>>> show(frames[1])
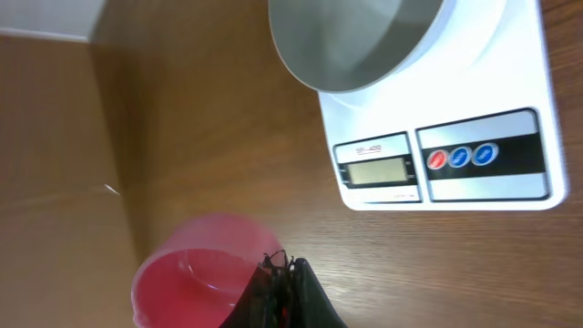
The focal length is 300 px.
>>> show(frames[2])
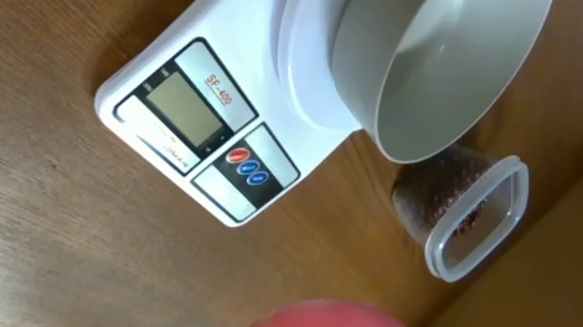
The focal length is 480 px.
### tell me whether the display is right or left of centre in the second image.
left

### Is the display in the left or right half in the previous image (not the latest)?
right

